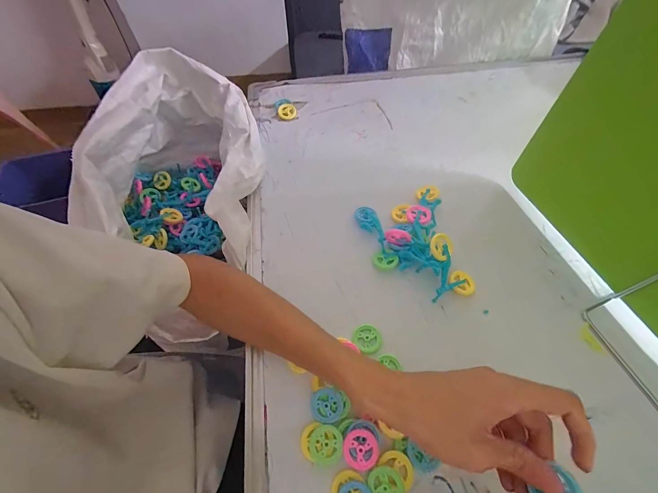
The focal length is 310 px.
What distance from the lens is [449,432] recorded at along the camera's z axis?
0.653ft

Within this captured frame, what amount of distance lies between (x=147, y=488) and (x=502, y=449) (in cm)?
31.5

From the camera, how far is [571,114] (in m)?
0.346

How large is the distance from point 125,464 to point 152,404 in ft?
0.176

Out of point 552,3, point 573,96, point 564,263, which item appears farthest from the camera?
point 552,3

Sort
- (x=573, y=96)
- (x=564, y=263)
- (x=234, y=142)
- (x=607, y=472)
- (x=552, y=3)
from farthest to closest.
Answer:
(x=552, y=3) → (x=234, y=142) → (x=564, y=263) → (x=573, y=96) → (x=607, y=472)

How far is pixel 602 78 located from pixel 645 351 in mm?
282

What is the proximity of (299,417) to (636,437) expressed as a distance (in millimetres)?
302

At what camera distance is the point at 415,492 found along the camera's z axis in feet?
0.835

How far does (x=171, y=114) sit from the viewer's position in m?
0.499

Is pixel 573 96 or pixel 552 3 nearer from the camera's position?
pixel 573 96

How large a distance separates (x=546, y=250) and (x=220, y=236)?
42.6 centimetres

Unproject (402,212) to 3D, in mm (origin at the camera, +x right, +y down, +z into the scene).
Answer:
(95, -44, 398)

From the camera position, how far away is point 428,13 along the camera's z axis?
0.565 m

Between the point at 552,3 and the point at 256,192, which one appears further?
the point at 552,3

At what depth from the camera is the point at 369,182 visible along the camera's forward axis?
453 mm

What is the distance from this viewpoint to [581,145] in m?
0.368

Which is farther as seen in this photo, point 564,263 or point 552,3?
point 552,3

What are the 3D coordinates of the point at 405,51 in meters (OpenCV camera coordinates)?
(0.149, -0.379, 0.600)

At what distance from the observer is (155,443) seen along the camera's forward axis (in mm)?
317

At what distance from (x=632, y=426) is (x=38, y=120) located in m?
2.056

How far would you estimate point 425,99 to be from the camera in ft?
1.740

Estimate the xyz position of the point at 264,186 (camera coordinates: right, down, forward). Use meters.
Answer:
(-0.090, -0.084, 0.433)
